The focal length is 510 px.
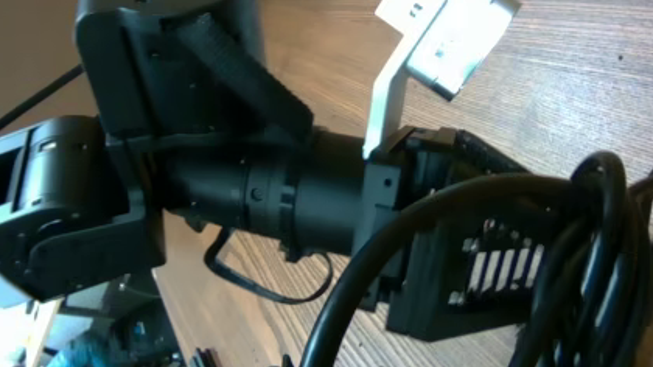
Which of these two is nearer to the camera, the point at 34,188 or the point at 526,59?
the point at 34,188

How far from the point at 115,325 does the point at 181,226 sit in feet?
5.554

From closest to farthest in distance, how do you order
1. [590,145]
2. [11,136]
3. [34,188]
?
[34,188]
[11,136]
[590,145]

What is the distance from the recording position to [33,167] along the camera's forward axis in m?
0.214

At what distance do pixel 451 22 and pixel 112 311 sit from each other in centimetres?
243.5

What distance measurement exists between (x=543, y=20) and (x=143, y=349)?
2.108 metres

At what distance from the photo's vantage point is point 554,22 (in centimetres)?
37.7

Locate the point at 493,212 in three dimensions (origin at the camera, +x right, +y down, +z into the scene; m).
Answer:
(0.054, 0.010, 0.166)

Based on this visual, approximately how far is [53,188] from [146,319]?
7.097ft

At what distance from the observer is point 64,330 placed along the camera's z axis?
2.241 metres

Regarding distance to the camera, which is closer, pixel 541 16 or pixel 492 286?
pixel 492 286

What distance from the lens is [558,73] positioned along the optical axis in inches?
14.26

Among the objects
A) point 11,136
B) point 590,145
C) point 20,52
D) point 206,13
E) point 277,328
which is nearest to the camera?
point 206,13

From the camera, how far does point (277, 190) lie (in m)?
0.214

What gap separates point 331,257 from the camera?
1.652ft

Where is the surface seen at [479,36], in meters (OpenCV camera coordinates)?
(0.055, -0.053, 0.186)

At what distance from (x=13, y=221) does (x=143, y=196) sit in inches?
2.04

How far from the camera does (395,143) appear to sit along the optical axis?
0.662ft

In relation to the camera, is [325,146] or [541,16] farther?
[541,16]

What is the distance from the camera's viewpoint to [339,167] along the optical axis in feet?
0.692

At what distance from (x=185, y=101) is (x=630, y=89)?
0.274m

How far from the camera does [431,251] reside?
0.171m

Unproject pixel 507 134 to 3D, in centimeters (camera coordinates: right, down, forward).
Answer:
(13.4, -3.6, 38.1)
